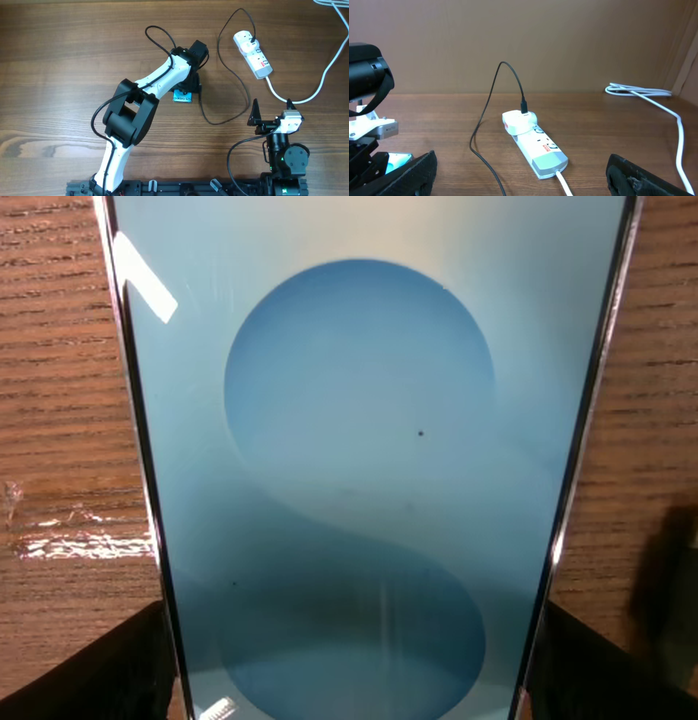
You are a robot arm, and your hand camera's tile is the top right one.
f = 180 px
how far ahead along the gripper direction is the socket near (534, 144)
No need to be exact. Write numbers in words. two hundred ten millimetres
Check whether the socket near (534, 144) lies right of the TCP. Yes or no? yes
